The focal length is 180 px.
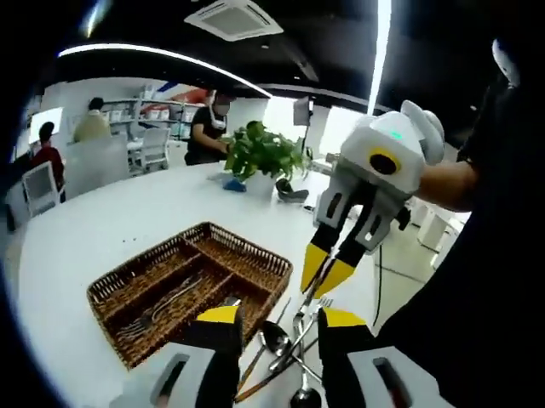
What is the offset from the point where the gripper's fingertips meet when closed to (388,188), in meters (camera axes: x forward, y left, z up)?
(0.027, -0.106, 0.080)

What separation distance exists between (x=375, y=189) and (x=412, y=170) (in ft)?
0.19

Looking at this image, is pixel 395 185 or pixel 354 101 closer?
pixel 395 185

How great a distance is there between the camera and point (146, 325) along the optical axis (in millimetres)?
184

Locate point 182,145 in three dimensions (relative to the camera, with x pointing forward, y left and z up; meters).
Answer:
(2.340, 1.560, 1.150)

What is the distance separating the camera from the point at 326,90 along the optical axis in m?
3.80

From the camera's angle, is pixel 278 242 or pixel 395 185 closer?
pixel 395 185

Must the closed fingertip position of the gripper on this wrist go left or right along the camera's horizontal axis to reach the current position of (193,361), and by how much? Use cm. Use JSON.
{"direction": "left", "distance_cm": 3.0}

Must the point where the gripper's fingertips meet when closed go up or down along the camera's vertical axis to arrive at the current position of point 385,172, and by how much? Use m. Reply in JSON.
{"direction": "up", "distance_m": 0.088}

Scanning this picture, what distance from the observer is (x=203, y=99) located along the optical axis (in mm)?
4471

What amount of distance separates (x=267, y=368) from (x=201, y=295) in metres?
0.17

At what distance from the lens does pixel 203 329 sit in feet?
0.22

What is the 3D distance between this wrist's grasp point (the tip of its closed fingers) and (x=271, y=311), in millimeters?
203

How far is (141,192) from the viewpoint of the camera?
57.8 cm

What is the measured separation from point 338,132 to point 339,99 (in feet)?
3.27

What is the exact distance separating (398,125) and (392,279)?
2101 millimetres

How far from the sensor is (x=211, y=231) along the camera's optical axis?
43.6 cm

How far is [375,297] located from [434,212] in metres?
3.30

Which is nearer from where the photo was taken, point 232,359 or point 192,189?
point 232,359

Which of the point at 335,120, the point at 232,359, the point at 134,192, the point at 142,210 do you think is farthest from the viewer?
the point at 335,120

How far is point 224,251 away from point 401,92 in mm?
4051

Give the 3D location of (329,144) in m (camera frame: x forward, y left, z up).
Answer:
(4.490, -1.279, 2.019)

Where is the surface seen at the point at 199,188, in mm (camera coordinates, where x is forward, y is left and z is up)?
(739, 370, 138)

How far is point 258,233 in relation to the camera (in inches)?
20.76

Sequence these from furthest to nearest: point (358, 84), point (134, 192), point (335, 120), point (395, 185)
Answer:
point (335, 120) → point (358, 84) → point (134, 192) → point (395, 185)

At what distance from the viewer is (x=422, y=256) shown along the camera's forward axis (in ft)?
7.49

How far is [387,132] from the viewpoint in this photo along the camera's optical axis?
0.10 metres
